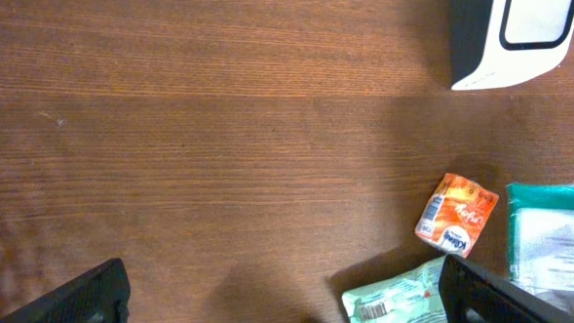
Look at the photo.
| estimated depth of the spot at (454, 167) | 346 mm |
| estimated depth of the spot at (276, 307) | 314 mm |
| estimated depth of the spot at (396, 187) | 334 mm |
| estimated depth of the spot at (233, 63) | 303 mm |
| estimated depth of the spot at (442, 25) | 342 mm |
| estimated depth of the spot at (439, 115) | 342 mm |
